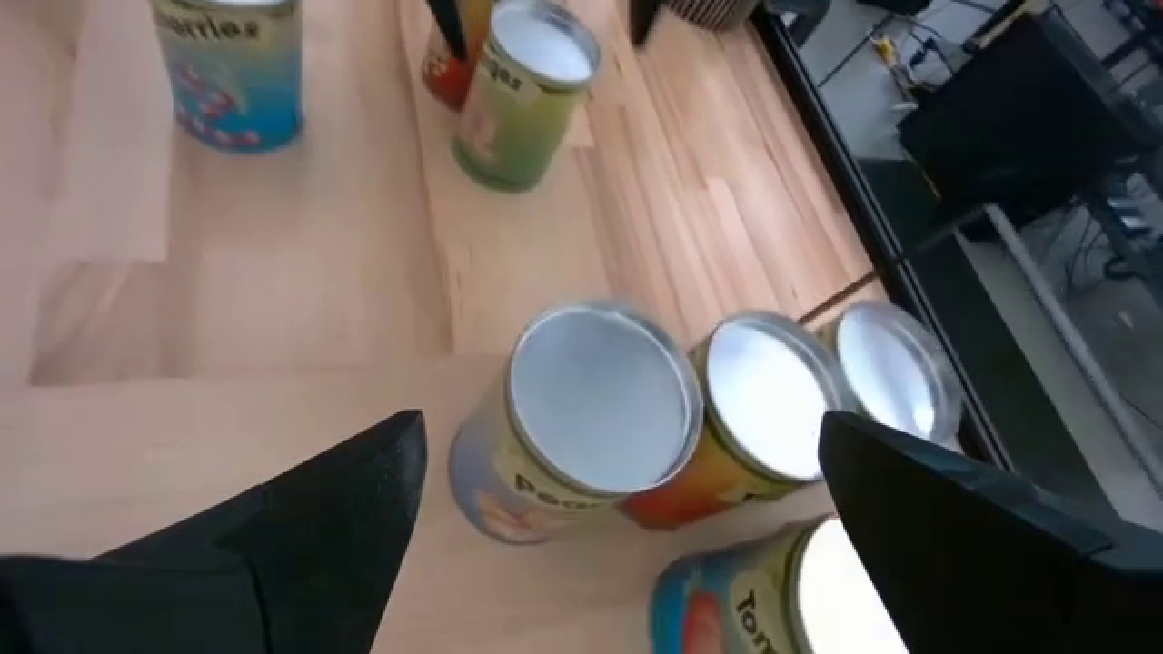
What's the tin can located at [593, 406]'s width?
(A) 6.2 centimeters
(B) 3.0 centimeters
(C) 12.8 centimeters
(A) 6.2 centimeters

